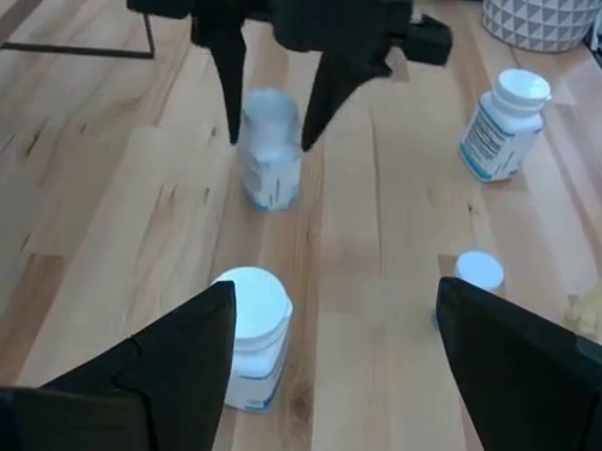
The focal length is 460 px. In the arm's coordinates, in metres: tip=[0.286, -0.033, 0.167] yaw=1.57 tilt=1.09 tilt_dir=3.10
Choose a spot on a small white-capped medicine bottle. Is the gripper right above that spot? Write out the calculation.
Small white-capped medicine bottle: at (263, 299)
Where the gripper would land: below the picture
Offset right in the picture ~ -0.018 m
Offset up in the picture ~ 0.059 m
Picture right, in the arm's axes = (cos(yaw), sin(yaw)) = (cos(1.57), sin(1.57)) = (0.001, 1.000)
Picture up, in the arm's axes = (-sin(yaw), cos(yaw)) = (-1.000, 0.001)
Move = offset right * picture right + offset up * picture up = -0.018 * (0.001, 1.000) + 0.059 * (-1.000, 0.001) = (-0.059, -0.018) m
Goal = tip + move = (0.286, -0.033) + (-0.059, -0.018) = (0.227, -0.051) m
Length of the move = sqrt((-0.059)**2 + (-0.018)**2) = 0.062 m
Lined up (within 0.02 m)? 0.062 >= 0.02, so no
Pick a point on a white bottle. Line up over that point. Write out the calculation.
White bottle: at (507, 120)
Where the gripper would land: below the picture
Offset right in the picture ~ 0.164 m
Offset up in the picture ~ 0.239 m
Picture right, in the arm's axes = (cos(yaw), sin(yaw)) = (cos(1.57), sin(1.57)) = (0.001, 1.000)
Picture up, in the arm's axes = (-sin(yaw), cos(yaw)) = (-1.000, 0.001)
Move = offset right * picture right + offset up * picture up = 0.164 * (0.001, 1.000) + 0.239 * (-1.000, 0.001) = (-0.239, 0.164) m
Goal = tip + move = (0.286, -0.033) + (-0.239, 0.164) = (0.047, 0.131) m
Length of the move = sqrt((-0.239)**2 + 0.164**2) = 0.290 m
Lined up already (within 0.02 m)? 0.290 >= 0.02, so no
